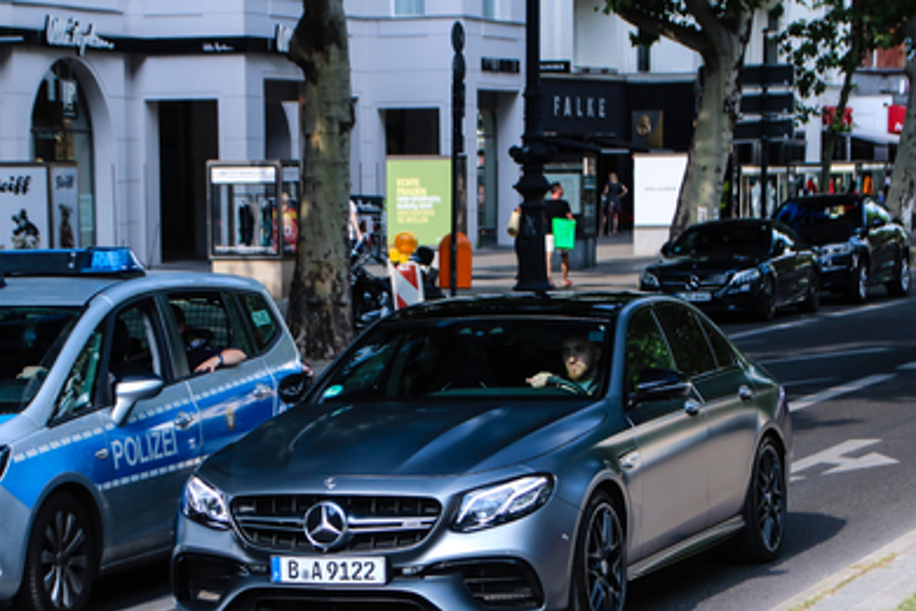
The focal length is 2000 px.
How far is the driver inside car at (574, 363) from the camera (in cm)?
894.5
